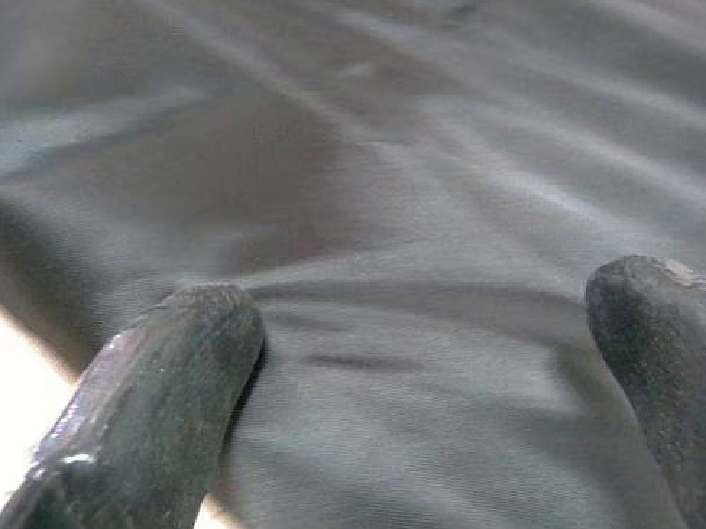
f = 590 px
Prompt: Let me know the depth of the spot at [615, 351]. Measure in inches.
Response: Approx. 3.7 in

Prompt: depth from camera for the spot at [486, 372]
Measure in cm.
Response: Approx. 11.2 cm

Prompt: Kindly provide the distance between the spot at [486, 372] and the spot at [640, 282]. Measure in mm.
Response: Approx. 37 mm

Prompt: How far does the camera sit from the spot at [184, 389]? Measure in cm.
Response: Approx. 7.4 cm

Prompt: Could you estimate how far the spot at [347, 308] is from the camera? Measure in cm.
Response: Approx. 11.8 cm

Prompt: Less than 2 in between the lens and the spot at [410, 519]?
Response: No

